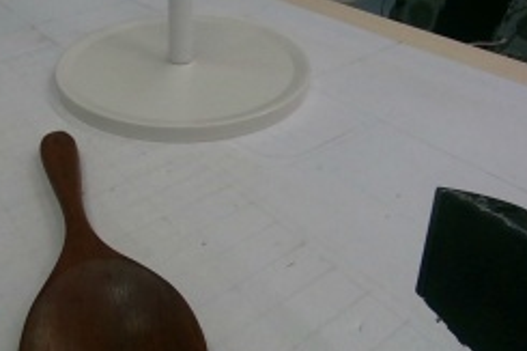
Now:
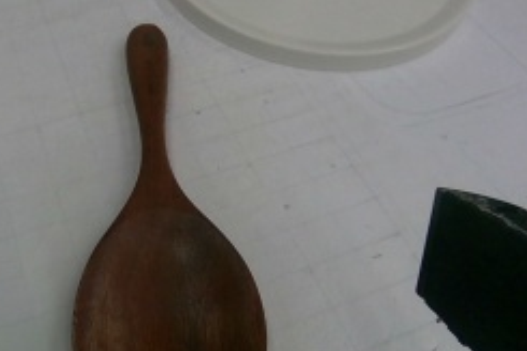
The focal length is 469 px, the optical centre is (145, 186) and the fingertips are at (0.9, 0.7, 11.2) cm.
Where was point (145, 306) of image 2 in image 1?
[88, 347]
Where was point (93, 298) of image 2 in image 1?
[36, 350]
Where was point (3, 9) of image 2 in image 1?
out of view
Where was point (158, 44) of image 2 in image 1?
[67, 143]
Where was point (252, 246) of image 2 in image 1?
[180, 281]
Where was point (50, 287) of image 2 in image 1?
out of view
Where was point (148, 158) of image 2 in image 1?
[71, 225]
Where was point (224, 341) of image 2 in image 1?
out of view
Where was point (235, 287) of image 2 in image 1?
[171, 314]
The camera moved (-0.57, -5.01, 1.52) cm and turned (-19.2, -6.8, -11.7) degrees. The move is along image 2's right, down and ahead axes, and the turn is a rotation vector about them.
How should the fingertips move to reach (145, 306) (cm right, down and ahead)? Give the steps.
Same point in image 1: (88, 347)
Lens distortion: small
Without the rotation = (88, 347) rotated by (19.2, 6.8, 11.7) degrees = (132, 176)
Disparity in y = 176 - 306 = -130 px
Pixels from centre = 176 - 186 = -10 px
Depth = (focal length * move down - pixels from centre * move ahead) / disparity = (469 * (-5.01) - (-10) * 1.52) / (-130) = (-2349.69 - (-15.2)) / (-130) = -2334.49 / (-130) = 18.0 cm
Right of the camera = (x - centre x) * depth / focal length = (145 - 145) * 18.0 / 469 = 0.0 cm
Down from the camera = (y - centre y) * depth / focal length = (306 - 186) * 18.0 / 469 = 4.6 cm
Offset = (right, down, depth) - fingertips = (0.0, 4.6, 18.0) - (0.9, 0.7, 11.2) = (-0.9, 3.9, 6.8) cm
Between the fingers? no
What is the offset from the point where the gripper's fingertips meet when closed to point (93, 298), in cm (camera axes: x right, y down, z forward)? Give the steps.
Same point in image 1: (36, 350)
Lens distortion: small
Without the rotation = (36, 350) rotated by (19.2, 6.8, 11.7) degrees = (84, 168)
Disparity in y = 168 - 298 = -130 px
Pixels from centre = 168 - 186 = -18 px
Depth = (focal length * move down - pixels from centre * move ahead) / disparity = (469 * (-5.01) - (-18) * 1.52) / (-130) = (-2349.69 - (-27.36)) / (-130) = -2322.33 / (-130) = 17.9 cm
Right of the camera = (x - centre x) * depth / focal length = (93 - 145) * 17.9 / 469 = -2.0 cm
Down from the camera = (y - centre y) * depth / focal length = (298 - 186) * 17.9 / 469 = 4.3 cm
Offset = (right, down, depth) - fingertips = (-2.0, 4.3, 17.9) - (0.9, 0.7, 11.2) = (-2.9, 3.6, 6.7) cm
Between the fingers? no
